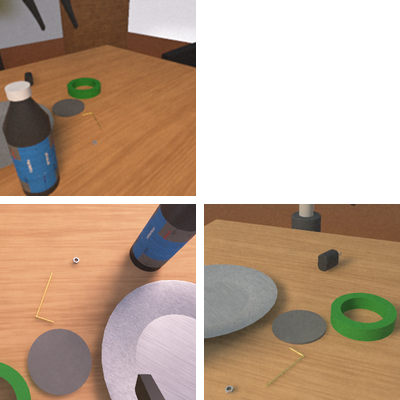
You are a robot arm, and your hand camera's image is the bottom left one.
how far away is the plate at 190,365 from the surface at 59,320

Approximately 203 millimetres.

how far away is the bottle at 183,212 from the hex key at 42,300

Approximately 219 millimetres.

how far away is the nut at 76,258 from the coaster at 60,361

Approximately 170 millimetres.

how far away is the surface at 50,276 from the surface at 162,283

Approximately 179 millimetres.

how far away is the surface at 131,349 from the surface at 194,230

Approximately 179 millimetres.

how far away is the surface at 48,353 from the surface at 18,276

Approximately 131 millimetres.

